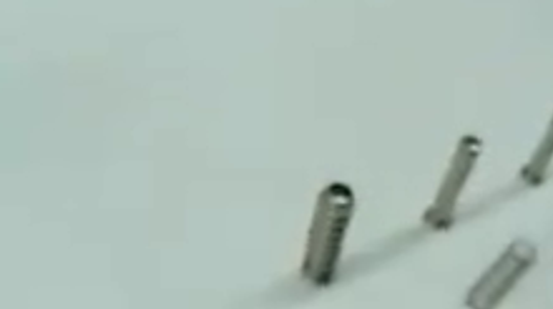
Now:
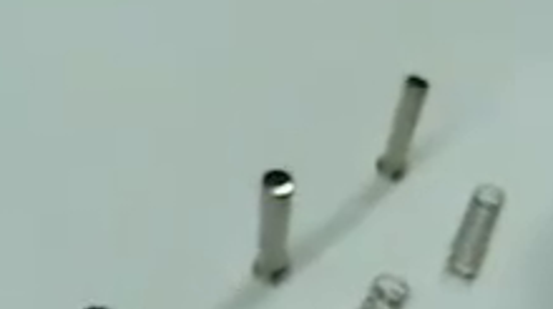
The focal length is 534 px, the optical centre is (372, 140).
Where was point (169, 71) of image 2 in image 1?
[371, 67]
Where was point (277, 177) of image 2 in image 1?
[476, 135]
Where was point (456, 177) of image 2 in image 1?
out of view
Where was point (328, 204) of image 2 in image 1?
[486, 184]
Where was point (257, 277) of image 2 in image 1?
[430, 217]
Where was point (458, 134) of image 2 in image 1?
out of view
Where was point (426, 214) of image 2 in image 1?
out of view
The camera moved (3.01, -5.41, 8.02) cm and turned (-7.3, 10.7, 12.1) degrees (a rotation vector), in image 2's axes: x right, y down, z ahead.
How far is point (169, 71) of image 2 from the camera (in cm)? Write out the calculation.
Same point in image 1: (371, 67)
Lens distortion: too large to triangulate
Depth: about 30.0 cm
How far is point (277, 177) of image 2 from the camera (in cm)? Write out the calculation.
Same point in image 1: (476, 135)
Lens distortion: small
Corrected for the turn = (476, 135) rotated by (7.3, -10.7, -12.1) degrees = (366, 56)
Parallax in y = 56 - 177 = -121 px
Pixels from centre = 56 - 140 = -84 px
Depth = (focal length * move down - pixels from centre * move ahead) / parallax = (534 * (-5.41) - (-84) * 8.02) / (-121) = (-2888.94 - (-673.68)) / (-121) = -2215.26 / (-121) = 18.3 cm
